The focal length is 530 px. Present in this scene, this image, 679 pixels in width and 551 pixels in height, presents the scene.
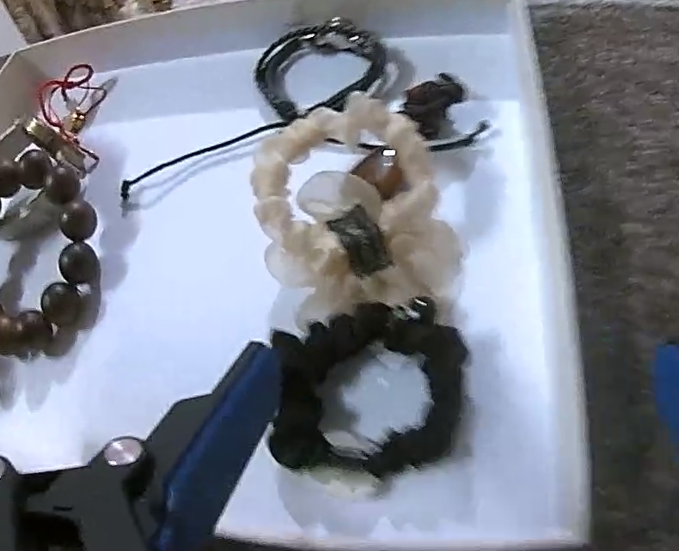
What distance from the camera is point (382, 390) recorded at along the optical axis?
0.182 m

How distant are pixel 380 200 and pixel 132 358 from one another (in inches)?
4.81

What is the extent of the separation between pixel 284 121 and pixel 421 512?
7.09 inches

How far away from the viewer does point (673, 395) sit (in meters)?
0.093

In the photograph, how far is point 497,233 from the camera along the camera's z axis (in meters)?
0.197

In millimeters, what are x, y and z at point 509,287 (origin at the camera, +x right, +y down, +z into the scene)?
(61, 5, 187)

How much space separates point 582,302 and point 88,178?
0.249 m

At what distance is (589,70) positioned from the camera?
226mm

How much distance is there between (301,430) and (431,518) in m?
0.050

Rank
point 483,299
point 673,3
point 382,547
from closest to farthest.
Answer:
point 382,547, point 483,299, point 673,3

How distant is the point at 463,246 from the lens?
0.199 metres

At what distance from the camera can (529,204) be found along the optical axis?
0.652 feet

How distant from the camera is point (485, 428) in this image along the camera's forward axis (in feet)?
0.550

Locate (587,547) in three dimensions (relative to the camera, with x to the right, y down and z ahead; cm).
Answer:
(7.3, 9.2, 14.2)

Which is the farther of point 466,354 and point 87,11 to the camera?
point 87,11

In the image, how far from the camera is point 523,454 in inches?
6.32

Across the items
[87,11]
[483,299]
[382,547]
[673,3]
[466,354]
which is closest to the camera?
[382,547]

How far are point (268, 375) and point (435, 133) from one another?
0.146m

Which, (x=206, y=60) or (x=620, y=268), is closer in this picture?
(x=620, y=268)

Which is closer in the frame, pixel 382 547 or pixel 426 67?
pixel 382 547

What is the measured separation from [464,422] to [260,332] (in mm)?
82

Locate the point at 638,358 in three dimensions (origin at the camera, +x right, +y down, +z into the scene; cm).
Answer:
(10.3, 3.2, 16.4)

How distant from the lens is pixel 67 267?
0.706 ft
